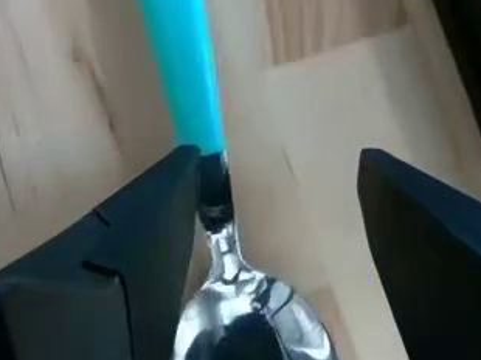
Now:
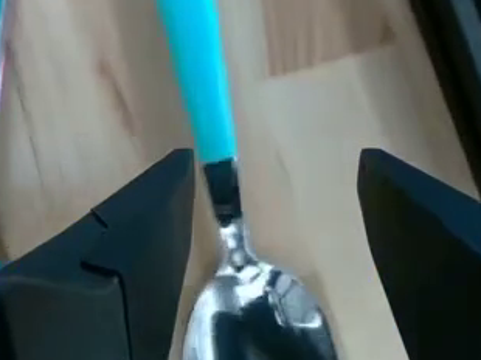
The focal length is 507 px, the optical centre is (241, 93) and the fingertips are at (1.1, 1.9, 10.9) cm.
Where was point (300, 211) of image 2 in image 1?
[302, 213]
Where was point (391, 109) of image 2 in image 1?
[408, 98]
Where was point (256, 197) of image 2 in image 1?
[251, 199]
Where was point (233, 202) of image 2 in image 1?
[224, 204]
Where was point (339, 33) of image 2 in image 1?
[349, 16]
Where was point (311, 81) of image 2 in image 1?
[318, 68]
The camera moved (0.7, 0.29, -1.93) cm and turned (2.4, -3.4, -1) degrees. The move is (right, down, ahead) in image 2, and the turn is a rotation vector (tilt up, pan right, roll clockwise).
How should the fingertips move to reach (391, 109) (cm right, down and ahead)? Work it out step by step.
In image 1: (408, 98)
Lens distortion: small
With the camera's turn undone = (408, 98) rotated by (-2.4, 3.4, 1) degrees = (442, 123)
Parallax in x = 442 - 391 = 51 px
Pixels from centre = 442 - 241 = 201 px
Depth = (focal length * move right - pixels from centre * move ahead) / parallax = (507 * 0.7 - 201 * (-1.93)) / 51 = (354.9 - (-387.93)) / 51 = 742.83 / 51 = 14.6 cm
Right of the camera = (x - centre x) * depth / focal length = (391 - 241) * 14.6 / 507 = 4.3 cm
Down from the camera = (y - centre y) * depth / focal length = (109 - 93) * 14.6 / 507 = 0.5 cm
Offset = (right, down, depth) - fingertips = (4.3, 0.5, 14.6) - (1.1, 1.9, 10.9) = (3.2, -1.4, 3.7) cm
Between the fingers? no
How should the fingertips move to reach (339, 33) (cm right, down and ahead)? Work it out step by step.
In image 1: (349, 16)
Lens distortion: small
With the camera's turn undone = (349, 16) rotated by (-2.4, 3.4, 1) degrees = (381, 39)
Parallax in x = 381 - 339 = 42 px
Pixels from centre = 381 - 241 = 140 px
Depth = (focal length * move right - pixels from centre * move ahead) / parallax = (507 * 0.7 - 140 * (-1.93)) / 42 = (354.9 - (-270.2)) / 42 = 625.1 / 42 = 14.9 cm
Right of the camera = (x - centre x) * depth / focal length = (339 - 241) * 14.9 / 507 = 2.9 cm
Down from the camera = (y - centre y) * depth / focal length = (33 - 93) * 14.9 / 507 = -1.8 cm
Offset = (right, down, depth) - fingertips = (2.9, -1.8, 14.9) - (1.1, 1.9, 10.9) = (1.8, -3.7, 4.0) cm
Between the fingers? no
